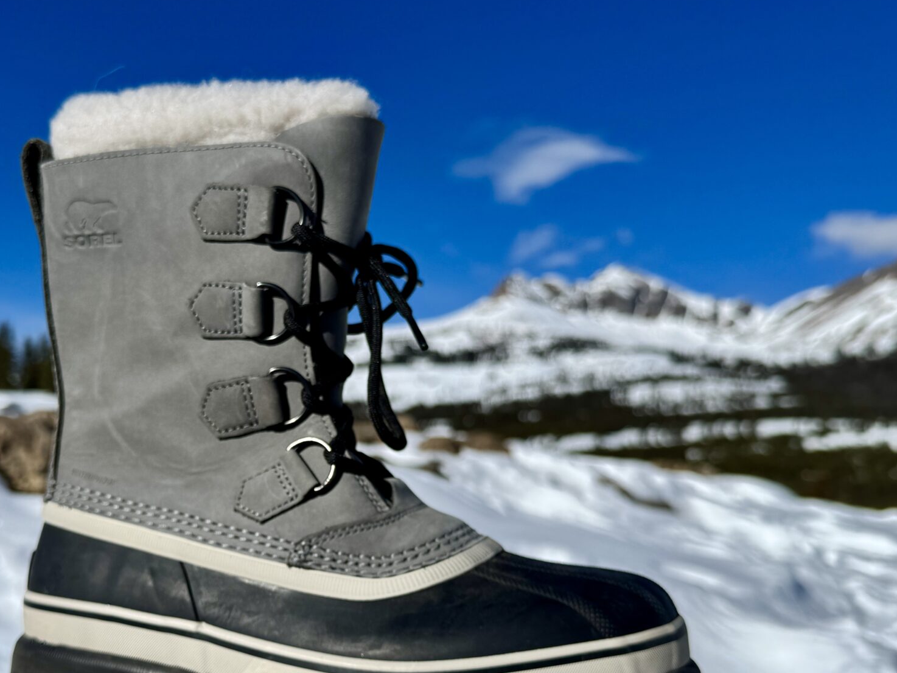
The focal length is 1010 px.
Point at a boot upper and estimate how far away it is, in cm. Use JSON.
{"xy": [221, 353], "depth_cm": 45.1}
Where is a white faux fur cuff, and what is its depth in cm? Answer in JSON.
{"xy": [200, 113], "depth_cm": 44.6}
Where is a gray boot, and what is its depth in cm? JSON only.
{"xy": [275, 463], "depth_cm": 44.8}
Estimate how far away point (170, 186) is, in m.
0.448
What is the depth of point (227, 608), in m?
0.438
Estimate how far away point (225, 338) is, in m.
0.448
